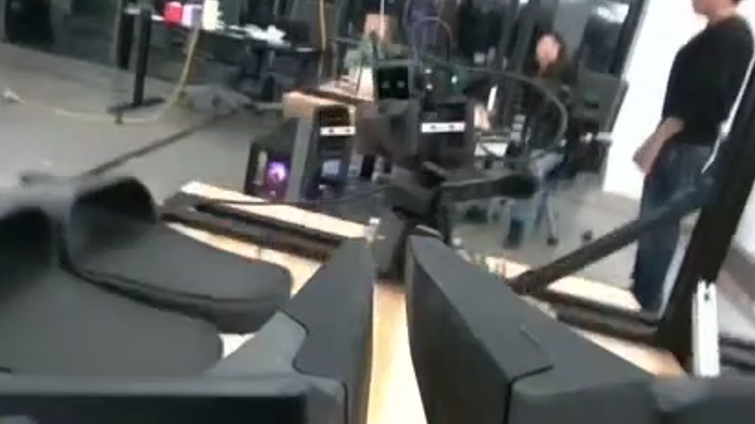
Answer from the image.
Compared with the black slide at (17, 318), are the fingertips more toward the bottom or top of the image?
top
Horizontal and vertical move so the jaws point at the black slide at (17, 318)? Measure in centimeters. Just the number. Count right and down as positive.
-18.0, 13.0
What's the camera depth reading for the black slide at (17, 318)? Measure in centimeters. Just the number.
31.1
